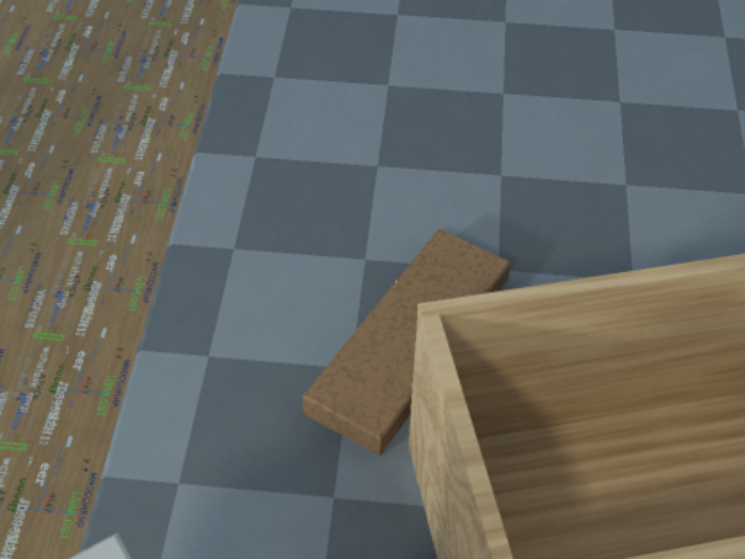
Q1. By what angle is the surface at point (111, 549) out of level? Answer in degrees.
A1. 2

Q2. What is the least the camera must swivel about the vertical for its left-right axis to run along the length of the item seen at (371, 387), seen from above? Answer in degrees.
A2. 57

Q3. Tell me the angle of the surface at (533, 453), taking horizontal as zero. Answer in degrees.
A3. 0

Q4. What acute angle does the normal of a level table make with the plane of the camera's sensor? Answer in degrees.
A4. 51

